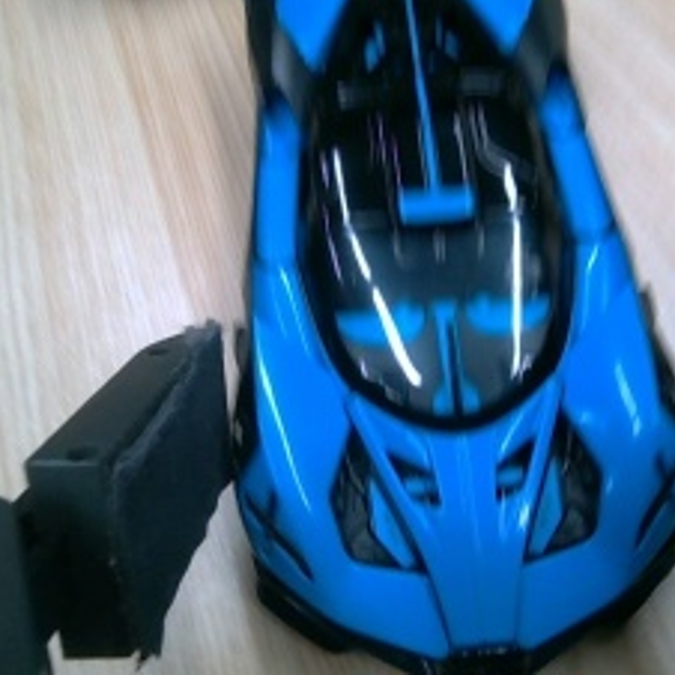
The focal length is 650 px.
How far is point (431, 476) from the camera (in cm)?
7.9
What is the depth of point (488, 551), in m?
0.076
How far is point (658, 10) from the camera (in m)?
0.172
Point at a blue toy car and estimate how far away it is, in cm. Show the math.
Pixel: (464, 449)
Endpoints: (252, 315), (643, 315)
Span in the image = 643 - 252 = 391 px
Actual span ≈ 5.2 cm
Depth = focal length × actual span / span in the image = 650 × 5.2 / 391 = 8.6 cm
